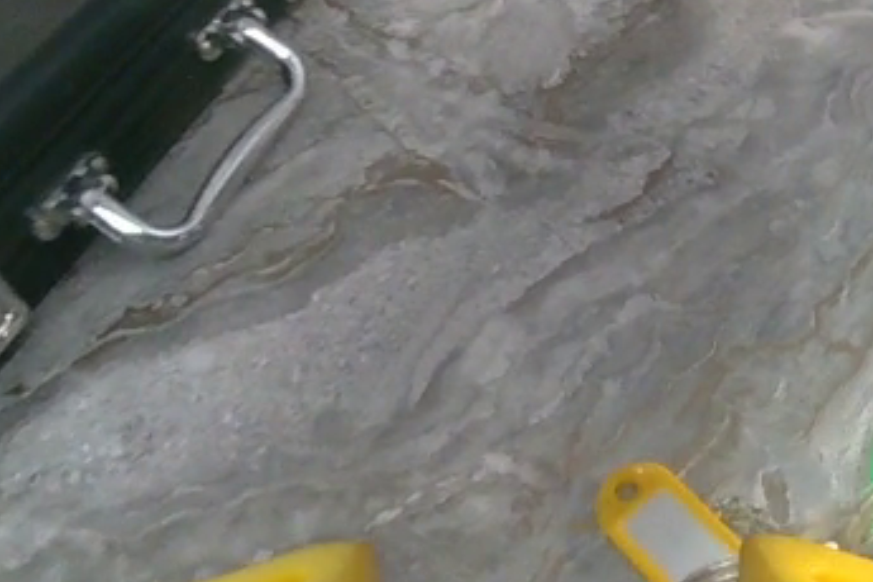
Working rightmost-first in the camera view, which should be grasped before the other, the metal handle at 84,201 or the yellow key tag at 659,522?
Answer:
the yellow key tag
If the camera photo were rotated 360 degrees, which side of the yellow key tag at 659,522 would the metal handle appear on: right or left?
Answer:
left
